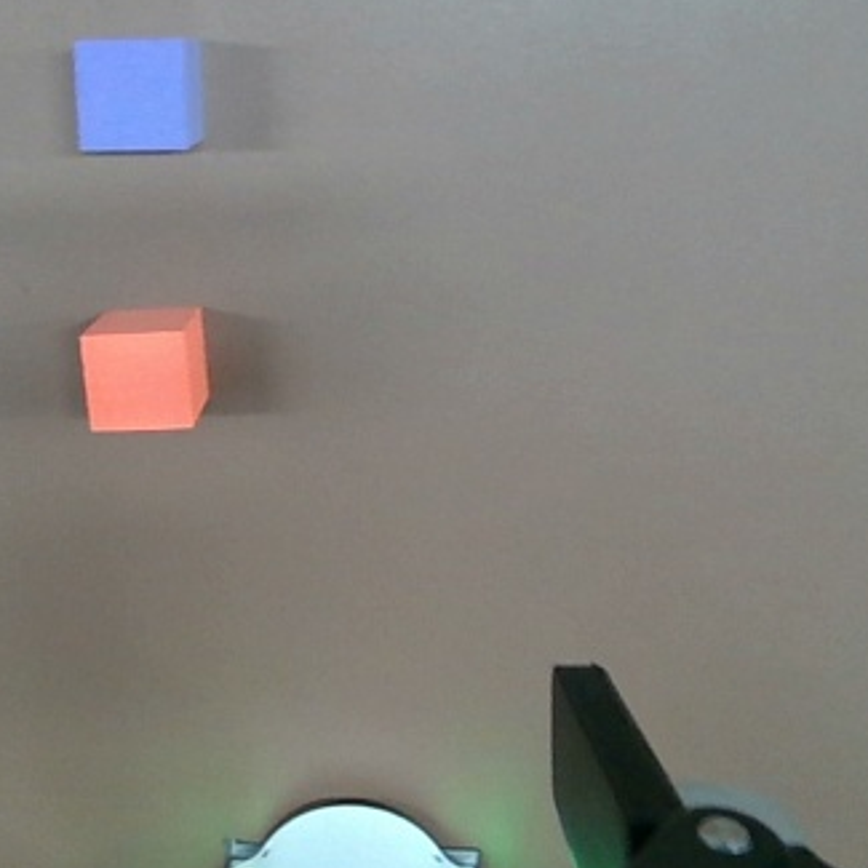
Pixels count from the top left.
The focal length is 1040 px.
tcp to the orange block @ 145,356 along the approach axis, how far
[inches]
17.3
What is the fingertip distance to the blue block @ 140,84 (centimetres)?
44.7
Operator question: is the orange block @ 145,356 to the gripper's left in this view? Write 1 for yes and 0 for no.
1
